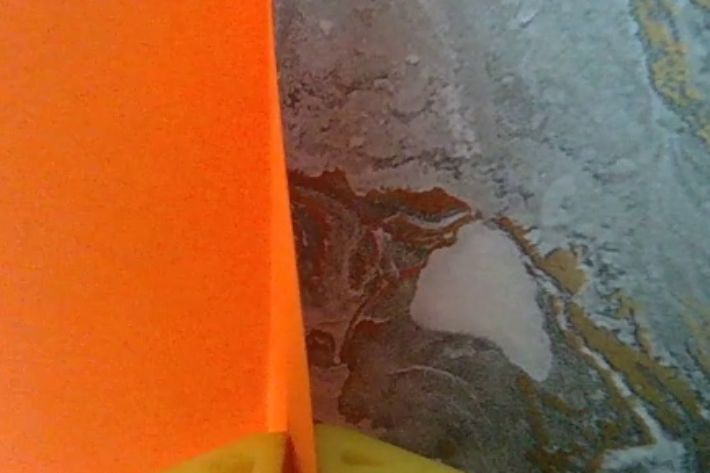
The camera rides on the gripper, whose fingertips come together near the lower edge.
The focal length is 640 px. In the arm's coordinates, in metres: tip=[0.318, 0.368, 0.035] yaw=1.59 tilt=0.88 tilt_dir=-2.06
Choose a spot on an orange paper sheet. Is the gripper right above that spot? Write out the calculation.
Orange paper sheet: at (25, 171)
Where the gripper would land: (364, 430)
Gap right in the image ≈ -0.038 m
Gap up in the image ≈ 0.044 m
Image right, in the arm's axes = (cos(yaw), sin(yaw)) = (cos(1.59), sin(1.59)) = (-0.019, 1.000)
Image up, in the arm's axes = (-sin(yaw), cos(yaw)) = (-1.000, -0.019)
Move = gap right × image right + gap up × image up = -0.038 × (-0.019, 1.000) + 0.044 × (-1.000, -0.019) = (-0.043, -0.039) m
New position = tip + move = (0.318, 0.368) + (-0.043, -0.039) = (0.275, 0.329) m
Distance to move = √((-0.043)² + (-0.039)²) = 0.058 m
Lined up (within 0.02 m)? 0.058 ≥ 0.02, so no
